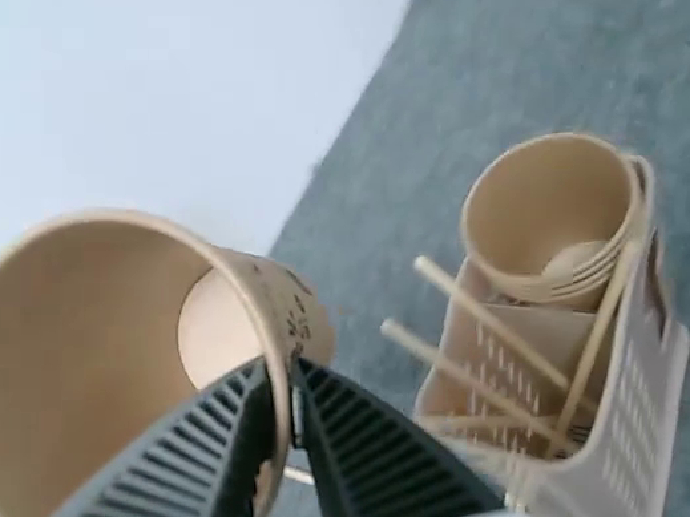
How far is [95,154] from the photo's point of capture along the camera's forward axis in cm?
48.6

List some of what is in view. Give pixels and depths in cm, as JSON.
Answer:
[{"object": "paper cup", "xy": [85, 355], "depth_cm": 15.9}]

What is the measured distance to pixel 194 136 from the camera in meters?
0.55

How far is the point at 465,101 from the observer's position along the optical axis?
522mm

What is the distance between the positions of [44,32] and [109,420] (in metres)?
0.37

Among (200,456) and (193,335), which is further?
(193,335)

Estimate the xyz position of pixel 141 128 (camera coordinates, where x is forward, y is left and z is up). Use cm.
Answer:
(50.7, 17.2, 11.0)

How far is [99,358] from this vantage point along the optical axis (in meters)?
0.16

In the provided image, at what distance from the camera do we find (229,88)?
1.826ft

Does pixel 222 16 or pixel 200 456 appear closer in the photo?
pixel 200 456

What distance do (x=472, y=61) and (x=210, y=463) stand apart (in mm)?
515

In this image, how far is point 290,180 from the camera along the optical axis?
637 millimetres

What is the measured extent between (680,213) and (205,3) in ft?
1.32

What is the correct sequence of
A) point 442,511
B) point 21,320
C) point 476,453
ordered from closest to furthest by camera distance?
point 442,511
point 21,320
point 476,453

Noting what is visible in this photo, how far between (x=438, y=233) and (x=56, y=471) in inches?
13.85

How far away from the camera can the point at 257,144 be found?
597 mm

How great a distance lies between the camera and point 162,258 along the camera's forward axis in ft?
0.54

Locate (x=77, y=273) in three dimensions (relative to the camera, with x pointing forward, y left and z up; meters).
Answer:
(0.149, 0.067, -0.004)
